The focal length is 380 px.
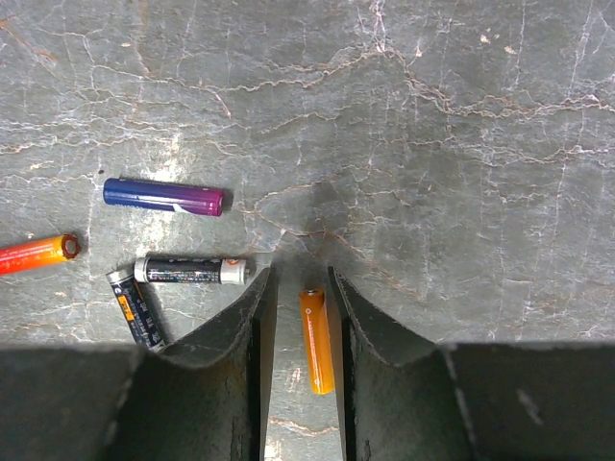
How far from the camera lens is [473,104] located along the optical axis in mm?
143

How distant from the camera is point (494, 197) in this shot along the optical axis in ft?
0.492

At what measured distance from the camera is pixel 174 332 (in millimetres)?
156

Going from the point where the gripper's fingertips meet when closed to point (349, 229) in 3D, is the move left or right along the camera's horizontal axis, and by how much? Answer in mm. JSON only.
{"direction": "right", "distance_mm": 20}

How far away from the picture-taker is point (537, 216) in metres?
0.152

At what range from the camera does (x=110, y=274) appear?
0.142 metres

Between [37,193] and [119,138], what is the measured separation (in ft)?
0.129

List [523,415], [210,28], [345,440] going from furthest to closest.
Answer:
[210,28] → [345,440] → [523,415]

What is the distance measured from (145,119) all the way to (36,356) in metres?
0.125

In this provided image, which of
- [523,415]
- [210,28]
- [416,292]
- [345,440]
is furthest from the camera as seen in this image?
[416,292]

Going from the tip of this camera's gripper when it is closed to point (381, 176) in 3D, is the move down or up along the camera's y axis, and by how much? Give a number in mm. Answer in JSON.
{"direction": "up", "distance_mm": 40}

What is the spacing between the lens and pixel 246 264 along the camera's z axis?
0.480 feet

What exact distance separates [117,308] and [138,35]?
0.350ft

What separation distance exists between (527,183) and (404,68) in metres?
0.067

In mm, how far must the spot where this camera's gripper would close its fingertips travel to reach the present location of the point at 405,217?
48

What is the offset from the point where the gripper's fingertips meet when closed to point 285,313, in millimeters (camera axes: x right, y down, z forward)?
(-6, 16, 7)

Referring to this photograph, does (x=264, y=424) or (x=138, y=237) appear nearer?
(x=264, y=424)

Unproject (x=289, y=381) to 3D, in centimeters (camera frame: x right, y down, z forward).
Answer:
(-0.7, 6.5, 16.2)

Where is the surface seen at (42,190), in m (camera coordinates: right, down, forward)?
(-0.102, -0.016, 0.145)

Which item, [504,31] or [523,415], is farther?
[504,31]

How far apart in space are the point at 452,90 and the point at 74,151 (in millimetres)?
146

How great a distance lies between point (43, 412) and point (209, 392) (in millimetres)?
21

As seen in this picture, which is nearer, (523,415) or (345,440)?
(523,415)

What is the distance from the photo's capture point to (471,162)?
14.7cm

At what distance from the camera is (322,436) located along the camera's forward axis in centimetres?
16.7

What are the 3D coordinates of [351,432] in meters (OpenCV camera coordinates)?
(0.010, 0.047, 0.086)

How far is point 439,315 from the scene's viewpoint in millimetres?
158
